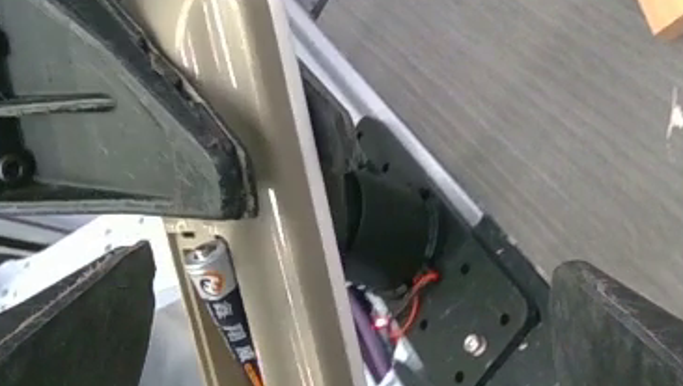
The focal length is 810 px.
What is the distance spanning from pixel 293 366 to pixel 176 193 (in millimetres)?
46

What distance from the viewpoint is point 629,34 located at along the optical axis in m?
0.397

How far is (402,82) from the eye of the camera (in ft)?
1.736

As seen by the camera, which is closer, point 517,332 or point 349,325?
point 349,325

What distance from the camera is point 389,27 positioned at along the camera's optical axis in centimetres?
55.7

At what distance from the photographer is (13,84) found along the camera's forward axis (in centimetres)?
19.4

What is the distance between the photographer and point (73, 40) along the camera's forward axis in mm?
171

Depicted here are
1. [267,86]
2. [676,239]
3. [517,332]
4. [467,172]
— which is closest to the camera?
[267,86]

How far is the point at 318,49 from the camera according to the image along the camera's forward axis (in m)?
0.621

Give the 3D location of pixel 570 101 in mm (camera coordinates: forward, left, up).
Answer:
(416, -119, 48)

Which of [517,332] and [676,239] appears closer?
[676,239]

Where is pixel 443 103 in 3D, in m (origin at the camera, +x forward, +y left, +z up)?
(0.492, -0.063, 0.055)

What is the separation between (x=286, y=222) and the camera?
0.168m

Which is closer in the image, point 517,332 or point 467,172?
point 517,332

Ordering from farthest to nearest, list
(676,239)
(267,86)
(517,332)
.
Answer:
(517,332)
(676,239)
(267,86)

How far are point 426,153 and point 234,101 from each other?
1.102 feet

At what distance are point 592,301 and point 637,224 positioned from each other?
0.860 ft

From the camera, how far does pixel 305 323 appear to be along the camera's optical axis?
17.2 centimetres

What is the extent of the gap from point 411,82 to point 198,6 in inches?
14.50

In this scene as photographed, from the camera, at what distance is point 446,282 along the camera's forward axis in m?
0.440

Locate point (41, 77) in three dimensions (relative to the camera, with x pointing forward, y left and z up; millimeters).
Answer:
(185, 68, 26)

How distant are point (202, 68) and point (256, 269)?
0.143 ft

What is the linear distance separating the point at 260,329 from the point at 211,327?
0.86 inches
